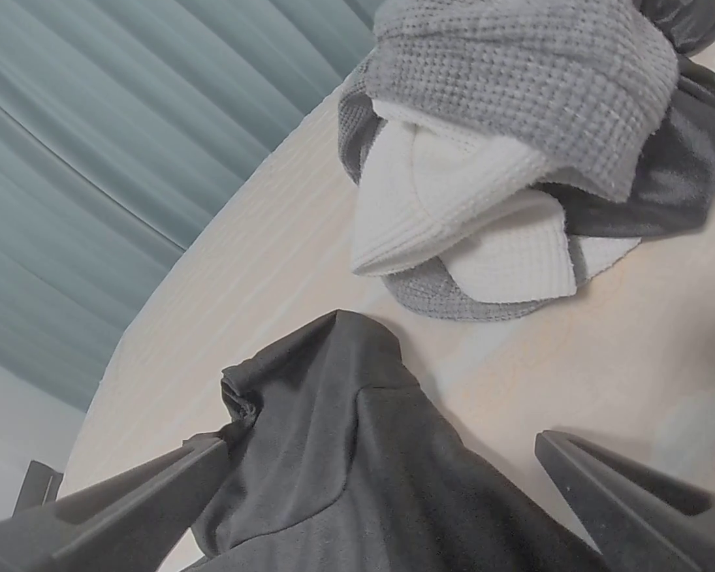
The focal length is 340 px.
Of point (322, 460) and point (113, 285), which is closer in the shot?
point (322, 460)

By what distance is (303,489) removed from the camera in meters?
0.130

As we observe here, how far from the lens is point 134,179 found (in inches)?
47.73

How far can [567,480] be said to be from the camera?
70 mm

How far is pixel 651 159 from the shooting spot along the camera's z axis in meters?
0.074

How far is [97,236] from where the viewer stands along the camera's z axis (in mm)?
1305

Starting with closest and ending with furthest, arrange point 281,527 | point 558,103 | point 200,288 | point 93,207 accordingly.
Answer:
point 558,103 → point 281,527 → point 200,288 → point 93,207

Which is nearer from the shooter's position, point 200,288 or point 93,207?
point 200,288

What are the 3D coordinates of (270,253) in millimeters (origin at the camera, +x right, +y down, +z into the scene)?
(-102, -37, 388)

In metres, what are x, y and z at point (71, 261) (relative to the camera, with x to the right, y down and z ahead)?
(-1.378, -0.104, 1.342)

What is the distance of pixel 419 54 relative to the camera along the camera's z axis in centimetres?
8.5

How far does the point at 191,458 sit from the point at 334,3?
1.418 meters

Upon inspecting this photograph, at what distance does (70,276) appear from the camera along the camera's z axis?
1.383m

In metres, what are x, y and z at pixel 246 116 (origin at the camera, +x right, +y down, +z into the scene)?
(-0.430, -0.642, 1.175)

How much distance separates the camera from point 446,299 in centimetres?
13.9

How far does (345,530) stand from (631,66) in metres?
0.167

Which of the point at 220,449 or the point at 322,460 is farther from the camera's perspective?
the point at 322,460

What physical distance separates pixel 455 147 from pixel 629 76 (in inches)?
2.08

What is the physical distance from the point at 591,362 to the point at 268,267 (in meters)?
0.322

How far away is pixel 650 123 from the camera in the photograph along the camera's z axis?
64 millimetres

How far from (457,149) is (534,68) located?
0.035 m

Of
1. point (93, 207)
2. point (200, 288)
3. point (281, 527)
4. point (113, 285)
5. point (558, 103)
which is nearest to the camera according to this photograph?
point (558, 103)
